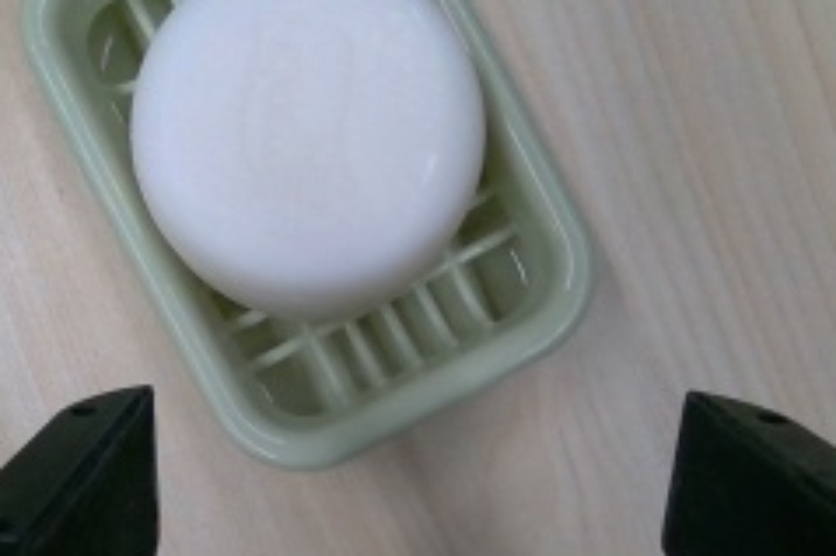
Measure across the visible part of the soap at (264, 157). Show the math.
Physical span ≈ 6.3 cm
Opposite edges: (154, 222), (462, 43)
Apparent span = √((462 − 154)² + (222 − 43)²) = 356 px
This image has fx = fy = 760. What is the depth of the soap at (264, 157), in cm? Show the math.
Depth = focal length × physical span / apparent span = 760 × 6.3 / 356 = 13.4 cm
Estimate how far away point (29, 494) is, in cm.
7.1
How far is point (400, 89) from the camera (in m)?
0.131
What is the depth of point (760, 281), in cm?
18.2
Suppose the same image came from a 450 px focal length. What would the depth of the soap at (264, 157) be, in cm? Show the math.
Depth = focal length × physical span / apparent span = 450 × 6.3 / 356 = 8.0 cm
